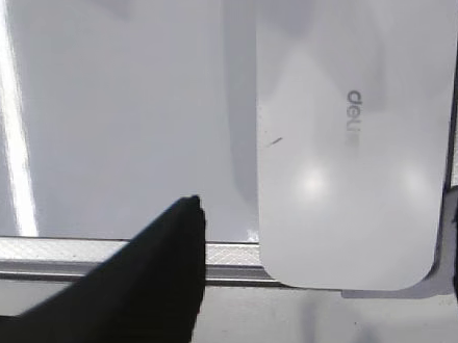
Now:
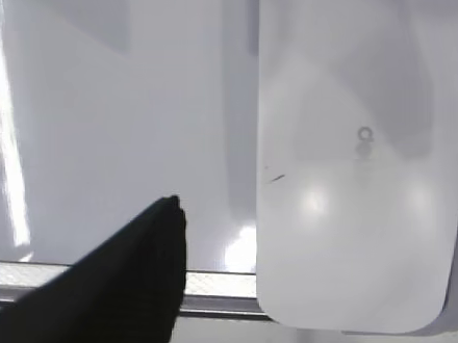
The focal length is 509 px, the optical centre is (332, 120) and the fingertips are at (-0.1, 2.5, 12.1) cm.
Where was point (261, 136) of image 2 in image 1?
[259, 102]
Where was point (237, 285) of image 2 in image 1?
[245, 254]
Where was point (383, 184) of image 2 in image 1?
[373, 148]
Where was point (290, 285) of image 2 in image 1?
[292, 245]
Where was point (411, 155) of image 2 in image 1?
[397, 122]
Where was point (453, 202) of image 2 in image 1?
[437, 162]
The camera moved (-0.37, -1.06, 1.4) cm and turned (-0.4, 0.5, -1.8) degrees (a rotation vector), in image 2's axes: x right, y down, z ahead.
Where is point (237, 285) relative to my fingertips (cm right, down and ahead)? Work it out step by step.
Same point in image 1: (245, 254)
Lens distortion: small
Without the rotation = (245, 254) rotated by (0.4, -0.5, 1.8) degrees = (236, 248)
Disparity in y = 248 − 285 = -37 px
Pixels from centre = 248 − 120 = 128 px
Depth = (focal length × move down − pixels from centre × move ahead) ÷ disparity = (509 × (-1.06) − 128 × 1.4) ÷ (-37) = (-539.54 − 179.2) ÷ (-37) = -718.74 ÷ (-37) = 19.4 cm
Right of the camera = (x − centre x) × depth ÷ focal length = (237 − 332) × 19.4 ÷ 509 = -3.6 cm
Down from the camera = (y − centre y) × depth ÷ focal length = (285 − 120) × 19.4 ÷ 509 = 6.3 cm
From the fingertips = (right, down, depth) − fingertips = (-3.6, 6.3, 19.4) − (-0.1, 2.5, 12.1) = (-3.5, 3.8, 7.3) cm
Would the fingertips close on that exact spot? no
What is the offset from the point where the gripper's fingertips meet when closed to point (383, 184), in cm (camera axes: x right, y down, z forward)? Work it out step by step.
Same point in image 1: (373, 148)
Lens distortion: small
Without the rotation = (373, 148) rotated by (0.4, -0.5, 1.8) degrees = (368, 146)
Disparity in y = 146 − 184 = -38 px
Pixels from centre = 146 − 120 = 26 px
Depth = (focal length × move down − pixels from centre × move ahead) ÷ disparity = (509 × (-1.06) − 26 × 1.4) ÷ (-38) = (-539.54 − 36.4) ÷ (-38) = -575.94 ÷ (-38) = 15.2 cm
Right of the camera = (x − centre x) × depth ÷ focal length = (383 − 332) × 15.2 ÷ 509 = 1.5 cm
Down from the camera = (y − centre y) × depth ÷ focal length = (184 − 120) × 15.2 ÷ 509 = 1.9 cm
From the fingertips = (right, down, depth) − fingertips = (1.5, 1.9, 15.2) − (-0.1, 2.5, 12.1) = (1.6, -0.6, 3.1) cm
Would the fingertips close on that exact spot? no
